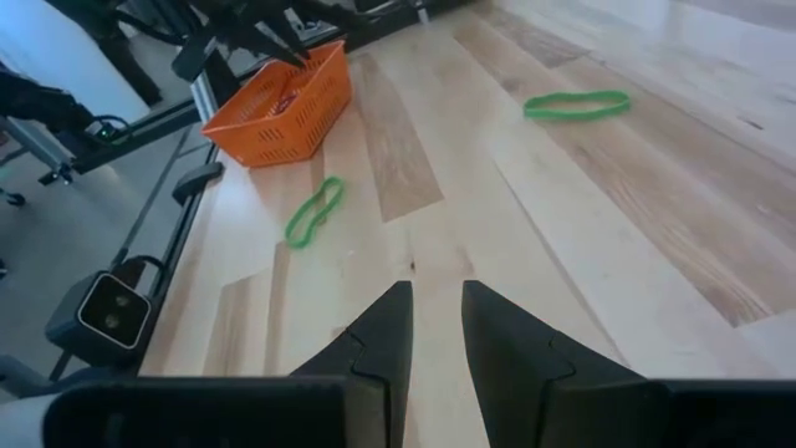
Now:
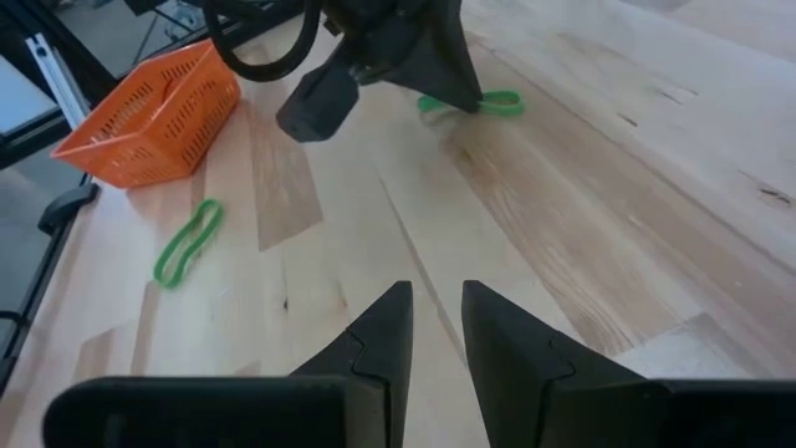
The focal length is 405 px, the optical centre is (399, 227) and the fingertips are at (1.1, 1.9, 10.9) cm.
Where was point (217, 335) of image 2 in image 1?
[346, 288]
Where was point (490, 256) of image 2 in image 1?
[613, 235]
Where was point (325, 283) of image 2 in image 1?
[450, 250]
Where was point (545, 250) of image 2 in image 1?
[668, 231]
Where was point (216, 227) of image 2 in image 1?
[339, 201]
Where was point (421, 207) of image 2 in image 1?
[540, 192]
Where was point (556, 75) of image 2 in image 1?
[670, 83]
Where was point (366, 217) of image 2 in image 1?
[485, 198]
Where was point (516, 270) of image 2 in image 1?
[640, 247]
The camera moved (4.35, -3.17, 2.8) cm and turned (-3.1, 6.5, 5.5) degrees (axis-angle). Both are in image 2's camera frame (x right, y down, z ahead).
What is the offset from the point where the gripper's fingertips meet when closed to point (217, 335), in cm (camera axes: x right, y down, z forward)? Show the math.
In image 1: (346, 288)
Lens distortion: small
Without the rotation = (346, 288) rotated by (3.1, -6.5, -5.5) degrees = (304, 274)
Parallax in x = 304 - 217 = 87 px
Pixels from centre = 304 - 399 = -95 px
Depth = (focal length × move right - pixels from centre × move ahead) / parallax = (405 × 4.35 - (-95) × 2.8) / 87 = (1761.75 - (-266)) / 87 = 2027.75 / 87 = 23.3 cm
Right of the camera ≈ -10.6 cm
Down from the camera ≈ 6.3 cm
Offset = (right, down, depth) - fingertips = (-10.6, 6.3, 23.3) - (1.1, 1.9, 10.9) = (-11.7, 4.4, 12.4) cm
Between the fingers? no
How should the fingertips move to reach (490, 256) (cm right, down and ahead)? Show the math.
In image 1: (613, 235)
Lens distortion: small
Without the rotation = (613, 235) rotated by (3.1, -6.5, -5.5) degrees = (556, 196)
Parallax in x = 556 - 490 = 66 px
Pixels from centre = 556 - 399 = 157 px
Depth = (focal length × move right - pixels from centre × move ahead) / parallax = (405 × 4.35 - 157 × 2.8) / 66 = (1761.75 - 439.6) / 66 = 1322.15 / 66 = 20.0 cm
Right of the camera = (x - centre x) × depth / focal length = (490 - 399) × 20.0 / 405 = 4.5 cm
Down from the camera = (y - centre y) × depth / focal length = (256 - 227) × 20.0 / 405 = 1.4 cm
Offset = (right, down, depth) - fingertips = (4.5, 1.4, 20.0) - (1.1, 1.9, 10.9) = (3.4, -0.5, 9.1) cm
Between the fingers? no
